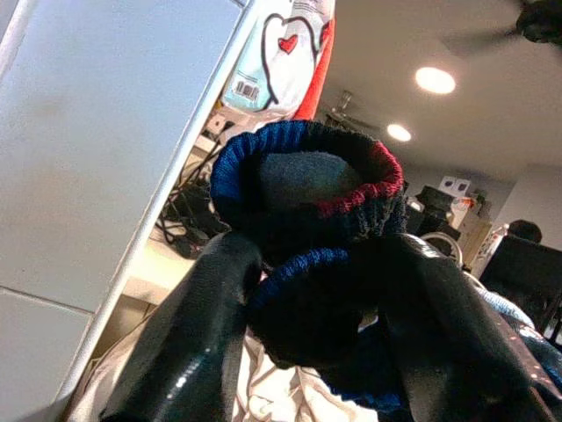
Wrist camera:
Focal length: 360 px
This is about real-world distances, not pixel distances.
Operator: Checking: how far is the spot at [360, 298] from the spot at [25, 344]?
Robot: about 314 millimeters
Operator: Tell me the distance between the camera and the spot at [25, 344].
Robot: about 285 millimeters
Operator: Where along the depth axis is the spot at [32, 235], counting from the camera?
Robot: about 264 millimeters
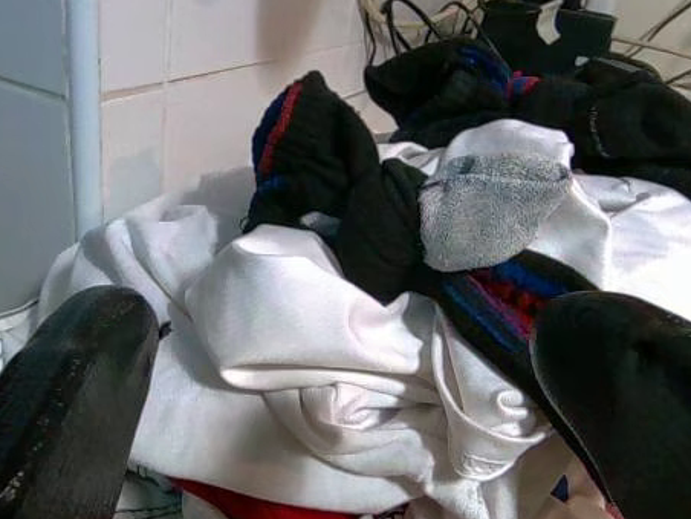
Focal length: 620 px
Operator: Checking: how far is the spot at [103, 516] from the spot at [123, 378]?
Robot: about 18 millimeters
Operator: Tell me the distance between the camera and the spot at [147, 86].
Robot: about 344 millimeters
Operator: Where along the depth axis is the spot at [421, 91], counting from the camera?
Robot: about 280 millimeters
